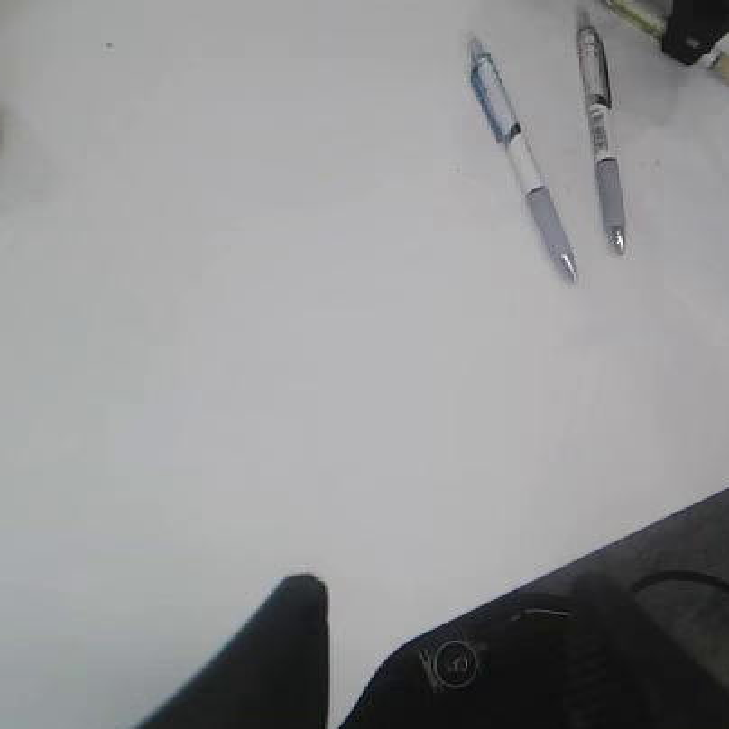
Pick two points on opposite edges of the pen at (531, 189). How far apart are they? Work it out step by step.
Physical span ≈ 14.6 cm
Edges: (469, 42), (570, 279)
Span in pixels = √((570 − 469)² + (279 − 42)²) = 258 px
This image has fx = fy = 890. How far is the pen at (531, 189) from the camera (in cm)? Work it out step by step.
Distance from the camera = focal length × physical span / span in pixels = 890 × 14.6 / 258 = 50.4 cm
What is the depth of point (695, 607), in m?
1.34
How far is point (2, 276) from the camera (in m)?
0.41
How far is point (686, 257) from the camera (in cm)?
49.8
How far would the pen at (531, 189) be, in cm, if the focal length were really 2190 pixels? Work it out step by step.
Distance from the camera = focal length × physical span / span in pixels = 2190 × 14.6 / 258 = 123.9 cm
